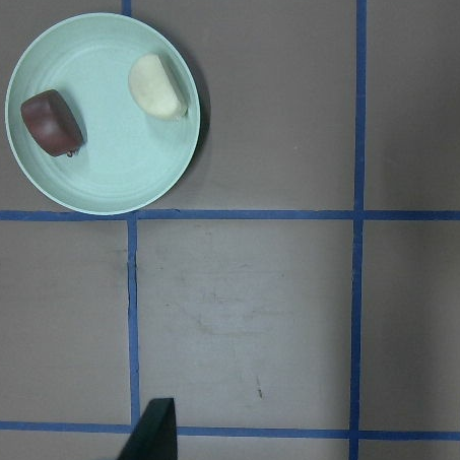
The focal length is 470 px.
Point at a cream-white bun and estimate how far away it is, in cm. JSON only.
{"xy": [158, 85], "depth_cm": 44.9}
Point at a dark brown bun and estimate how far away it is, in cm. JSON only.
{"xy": [51, 122], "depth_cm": 45.6}
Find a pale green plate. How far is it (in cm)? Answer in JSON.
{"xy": [116, 166], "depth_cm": 49.6}
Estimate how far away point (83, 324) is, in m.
0.51
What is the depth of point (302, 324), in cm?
50.3
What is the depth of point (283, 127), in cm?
48.8
